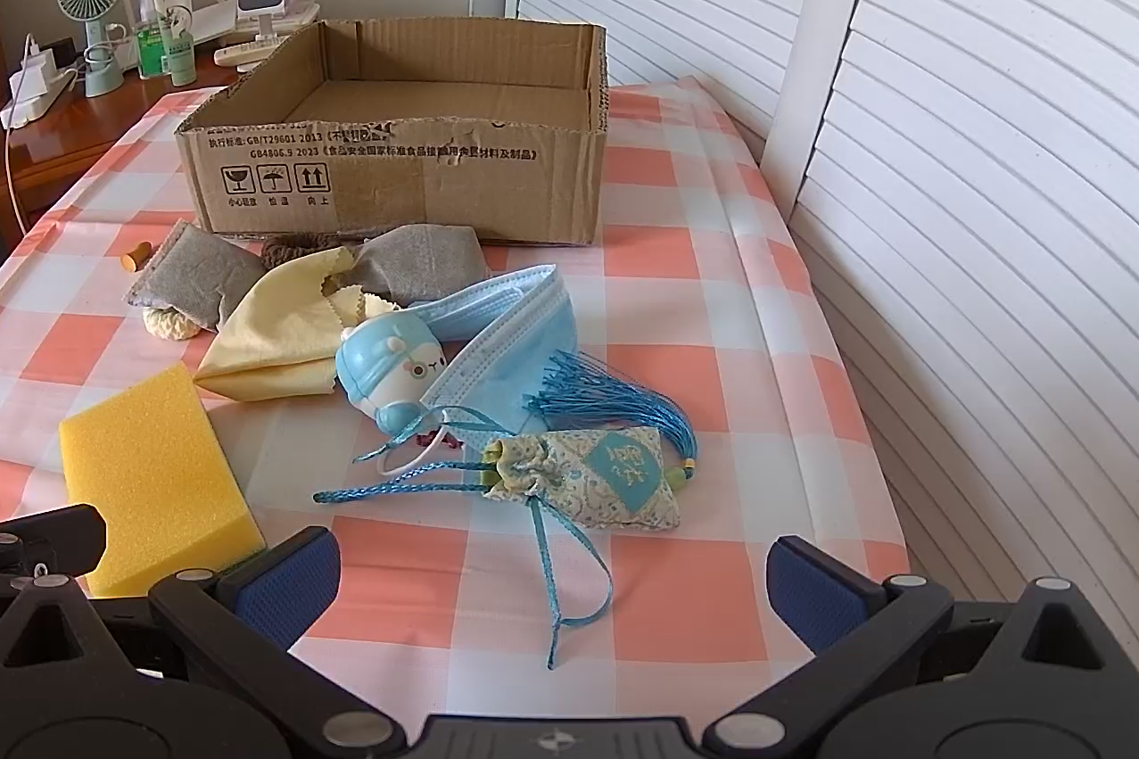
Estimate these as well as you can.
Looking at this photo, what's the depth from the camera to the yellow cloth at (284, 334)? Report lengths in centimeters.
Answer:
around 28 centimeters
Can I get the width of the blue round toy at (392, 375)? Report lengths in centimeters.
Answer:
around 4 centimeters
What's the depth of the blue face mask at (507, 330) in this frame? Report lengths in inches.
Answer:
around 11 inches
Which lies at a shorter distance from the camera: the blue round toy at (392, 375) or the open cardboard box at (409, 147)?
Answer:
the blue round toy
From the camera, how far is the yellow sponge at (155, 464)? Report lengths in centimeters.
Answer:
around 22 centimeters
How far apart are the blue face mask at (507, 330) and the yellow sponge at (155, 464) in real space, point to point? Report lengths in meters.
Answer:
around 0.15 meters
